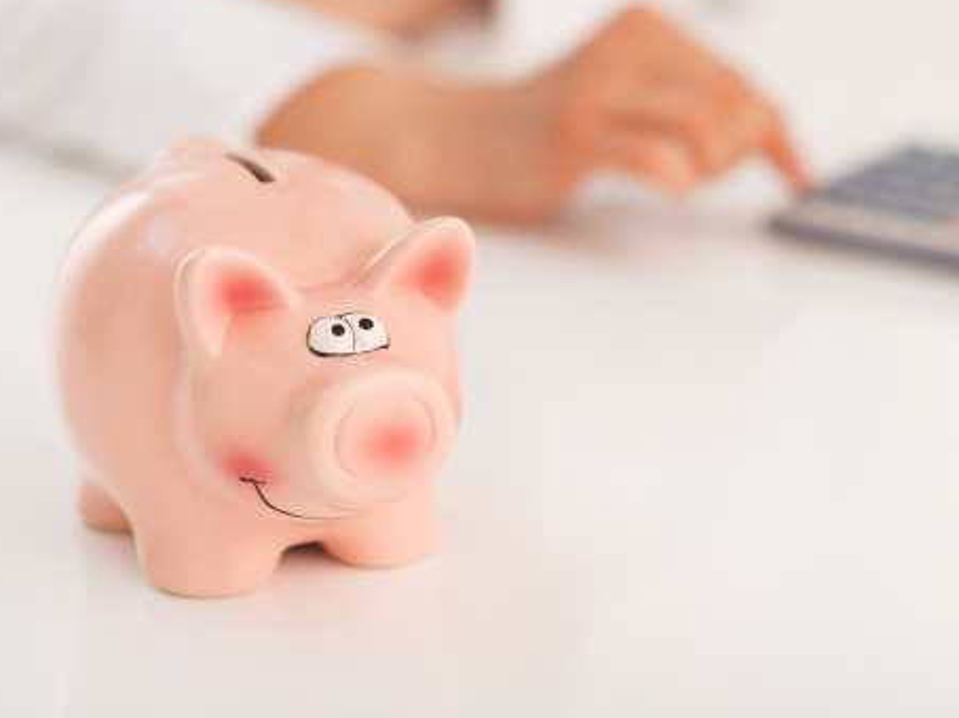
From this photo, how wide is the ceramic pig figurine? Close to 3.6 inches.
